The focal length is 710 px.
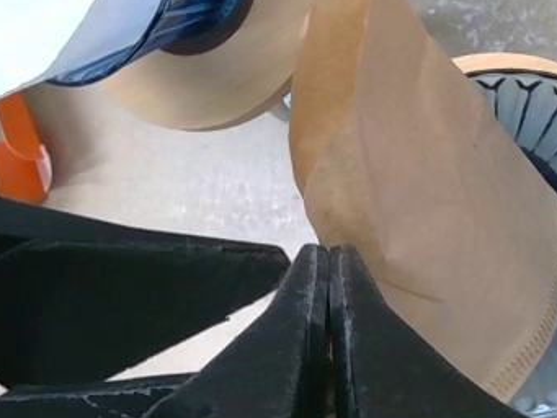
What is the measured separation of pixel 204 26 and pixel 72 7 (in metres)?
0.082

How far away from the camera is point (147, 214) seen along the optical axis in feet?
1.556

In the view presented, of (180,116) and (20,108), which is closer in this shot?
(180,116)

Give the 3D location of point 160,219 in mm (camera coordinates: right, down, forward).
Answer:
(-76, 7, 470)

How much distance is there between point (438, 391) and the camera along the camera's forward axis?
0.232ft

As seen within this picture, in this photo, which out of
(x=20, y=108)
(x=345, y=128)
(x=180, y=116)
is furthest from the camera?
(x=20, y=108)

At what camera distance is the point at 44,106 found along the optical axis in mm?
508

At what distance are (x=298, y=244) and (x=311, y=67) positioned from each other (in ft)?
0.930

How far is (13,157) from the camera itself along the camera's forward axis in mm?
463

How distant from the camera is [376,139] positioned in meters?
0.151

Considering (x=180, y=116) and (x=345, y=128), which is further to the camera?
(x=180, y=116)

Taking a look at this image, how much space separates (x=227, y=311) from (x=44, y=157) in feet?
1.061

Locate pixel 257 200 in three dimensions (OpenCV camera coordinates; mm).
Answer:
(-12, -5, 442)

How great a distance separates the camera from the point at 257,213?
0.442 metres

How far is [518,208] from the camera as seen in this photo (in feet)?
0.647

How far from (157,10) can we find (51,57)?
0.119 ft

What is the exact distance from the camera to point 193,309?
0.595 feet

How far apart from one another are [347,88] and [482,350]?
8.7 cm

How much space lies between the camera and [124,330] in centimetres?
17.8

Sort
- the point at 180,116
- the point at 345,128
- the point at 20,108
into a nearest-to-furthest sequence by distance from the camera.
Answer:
the point at 345,128, the point at 180,116, the point at 20,108

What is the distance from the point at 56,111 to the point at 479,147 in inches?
15.13

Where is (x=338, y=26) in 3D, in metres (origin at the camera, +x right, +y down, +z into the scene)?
(0.013, -0.038, 0.150)
